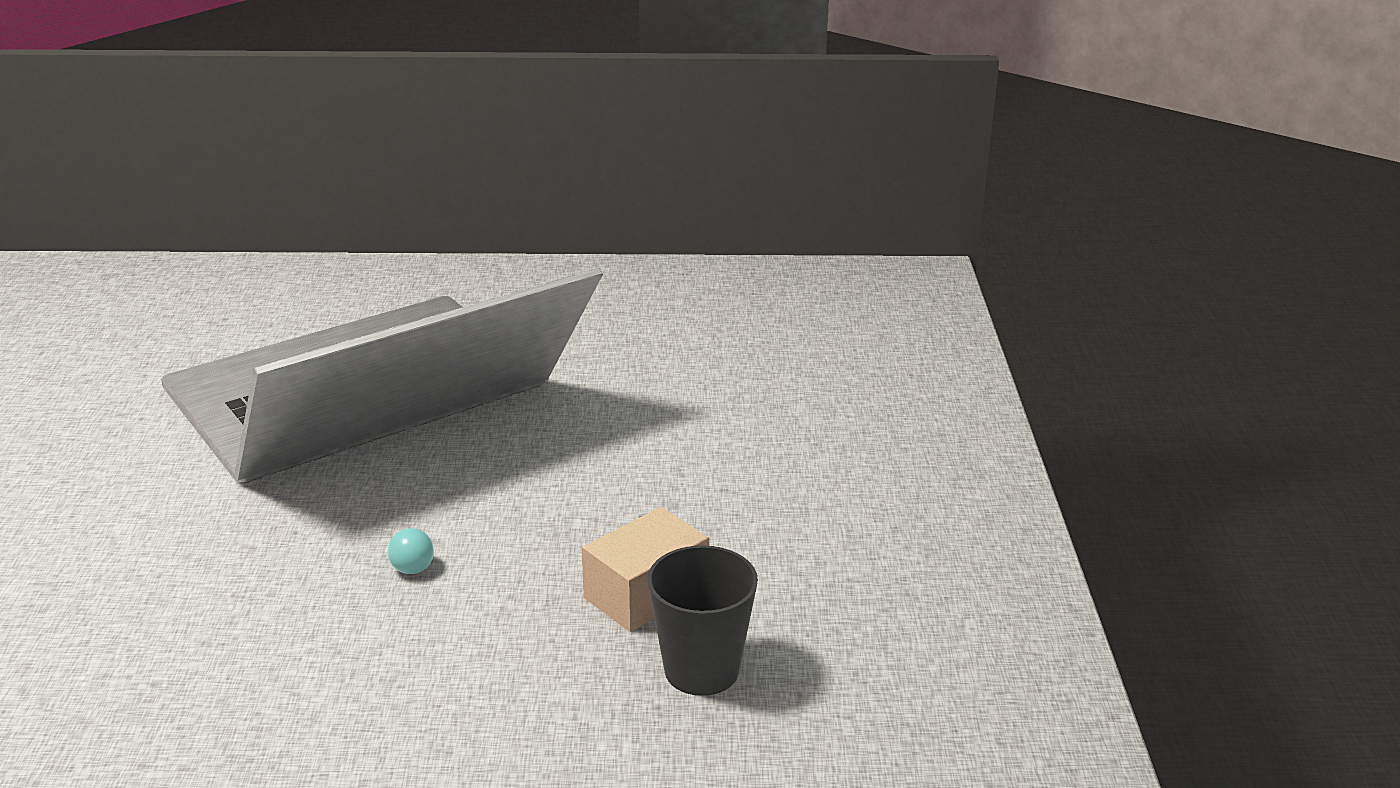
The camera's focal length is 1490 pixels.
From where the picture was taken, the ball at pixel [410, 551] is about 128 centimetres away.
Straight-line distance, the cup at pixel [702, 636] to the box at pixel [630, 563]: 12 centimetres.
Taking depth into account, the laptop at pixel [376, 375] and the ball at pixel [410, 551] are 18 centimetres apart.
The laptop at pixel [376, 375] has a depth from the camera of 136 centimetres.
The range from the camera to the spot at [315, 489] is 141 centimetres.
From the look of it, the cup at pixel [702, 636] is 113 centimetres from the camera.
The camera is separated from the box at pixel [630, 563] by 123 centimetres.
From the viewpoint of this photo, the spot at [407, 681] is 118 centimetres away.
